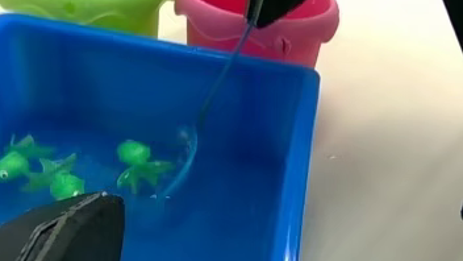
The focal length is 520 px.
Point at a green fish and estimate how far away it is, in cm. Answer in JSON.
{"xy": [66, 183], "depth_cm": 29.9}
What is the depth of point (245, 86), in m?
0.326
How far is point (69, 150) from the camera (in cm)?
32.6
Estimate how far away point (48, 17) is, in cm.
34.9
